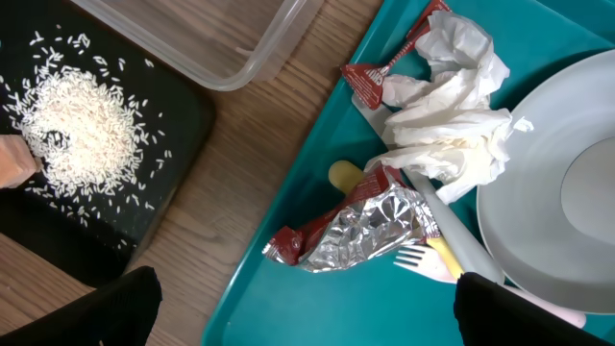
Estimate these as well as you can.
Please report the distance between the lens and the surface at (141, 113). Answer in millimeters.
roughly 255 mm
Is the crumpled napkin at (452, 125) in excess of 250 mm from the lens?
nope
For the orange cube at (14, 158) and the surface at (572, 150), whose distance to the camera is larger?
the orange cube at (14, 158)
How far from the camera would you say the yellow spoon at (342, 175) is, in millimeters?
roughly 244 mm
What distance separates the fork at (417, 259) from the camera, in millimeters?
roughly 249 mm
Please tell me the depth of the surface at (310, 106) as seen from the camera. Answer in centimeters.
roughly 24.2 cm
